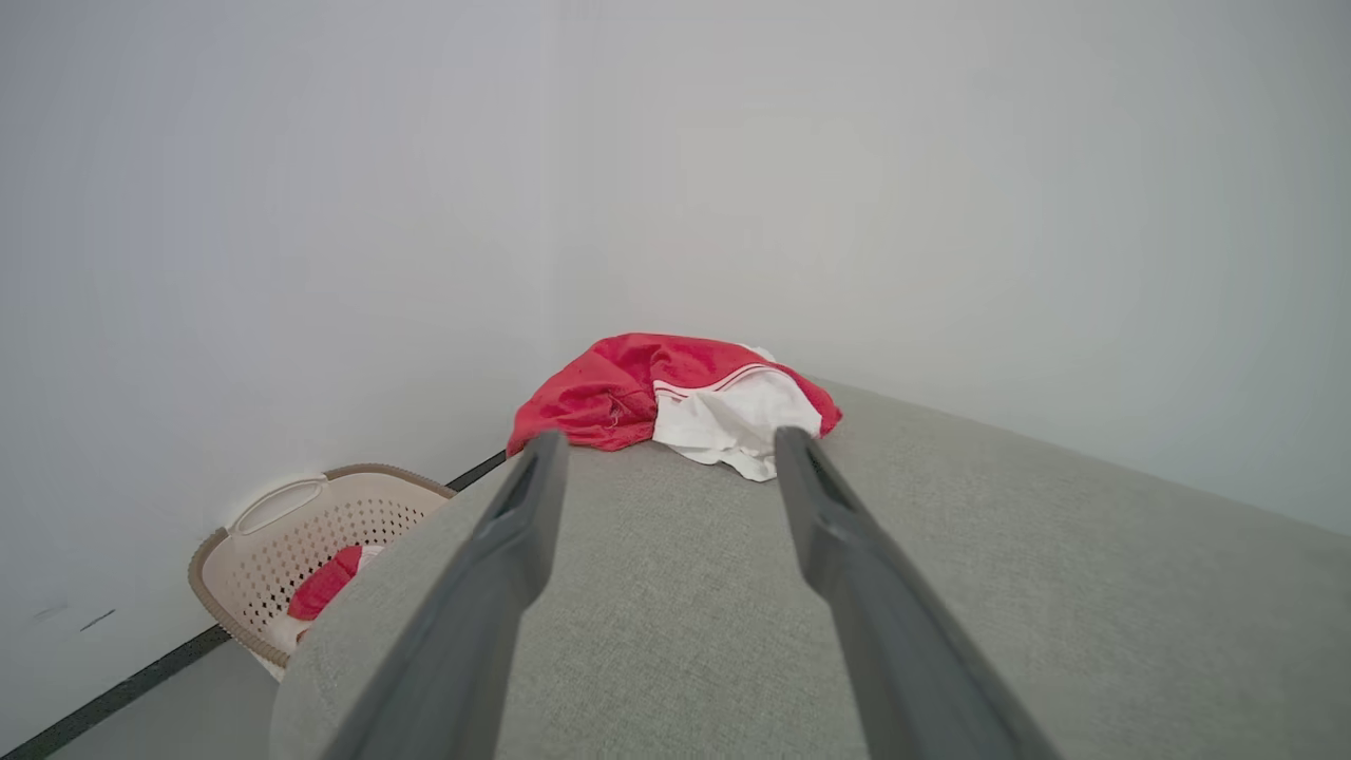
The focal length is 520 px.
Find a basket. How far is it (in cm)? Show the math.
Pixel: (306, 538)
Edges: (223, 629), (380, 464)
Size in pixels = √((380 - 223)² + (629 - 464)²) = 228 px
Physical size ≈ 24.2 cm
Distance = focal length × physical size / size in pixels = 520 × 24.2 / 228 = 55.2 cm
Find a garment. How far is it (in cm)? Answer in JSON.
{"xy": [677, 400], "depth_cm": 41.2}
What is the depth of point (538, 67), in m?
0.73
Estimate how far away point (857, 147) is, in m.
0.57
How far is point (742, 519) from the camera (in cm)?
33.0
